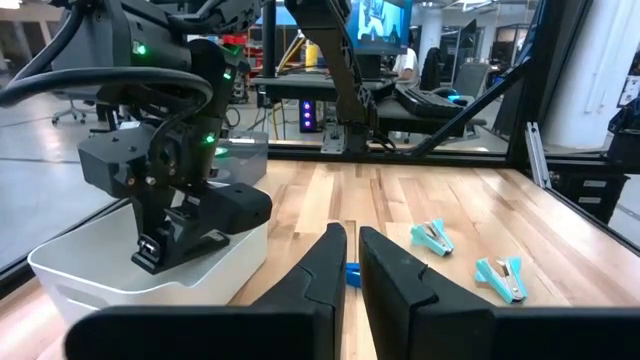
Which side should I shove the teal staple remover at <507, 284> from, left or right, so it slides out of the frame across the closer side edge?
left
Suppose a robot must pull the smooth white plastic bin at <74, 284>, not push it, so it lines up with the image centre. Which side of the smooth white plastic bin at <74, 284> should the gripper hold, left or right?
right
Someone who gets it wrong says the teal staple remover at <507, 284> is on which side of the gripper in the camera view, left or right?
left
